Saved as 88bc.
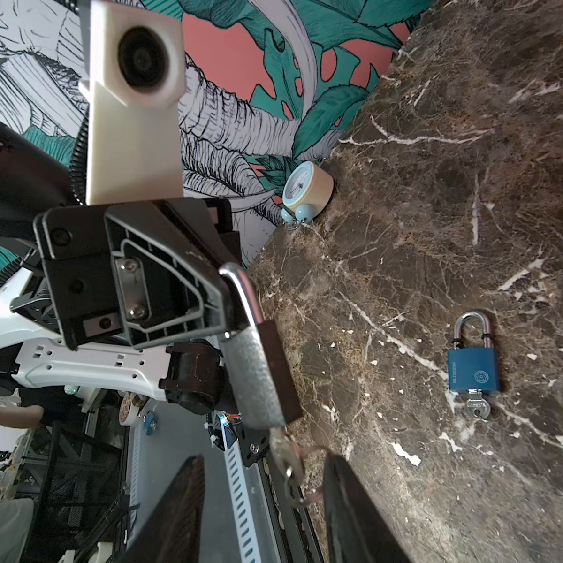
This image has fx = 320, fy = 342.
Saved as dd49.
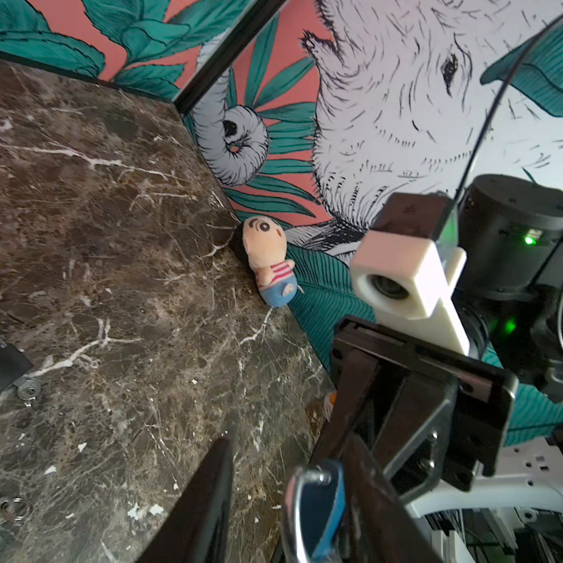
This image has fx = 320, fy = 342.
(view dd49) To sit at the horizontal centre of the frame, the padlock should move right.
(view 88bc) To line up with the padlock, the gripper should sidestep right.
